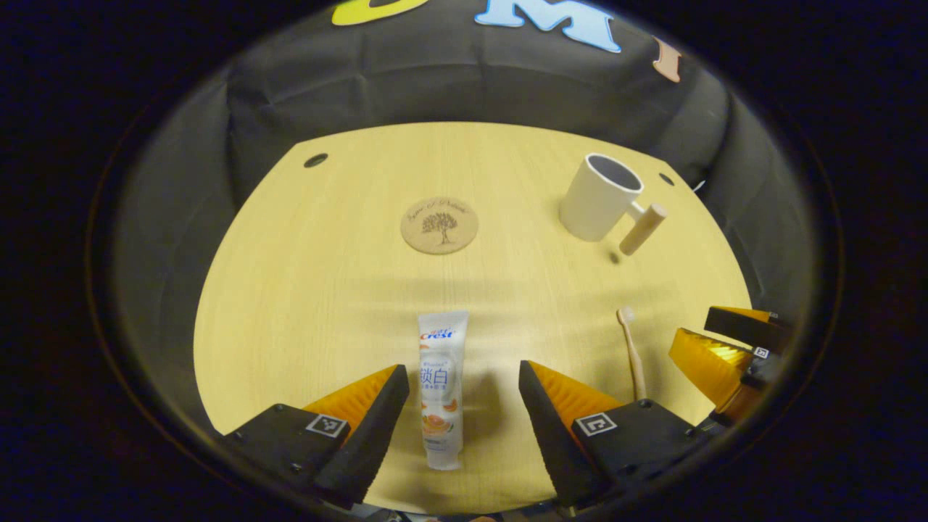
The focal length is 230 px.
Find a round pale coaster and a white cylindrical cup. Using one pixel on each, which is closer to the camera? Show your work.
Round pale coaster: at (439, 220), depth ≈ 30.3 cm
White cylindrical cup: at (604, 191), depth ≈ 21.9 cm
Depths: 21.9 < 30.3
Closer: white cylindrical cup
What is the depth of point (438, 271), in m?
0.259
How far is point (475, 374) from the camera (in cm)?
19.8
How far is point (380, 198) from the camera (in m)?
0.325
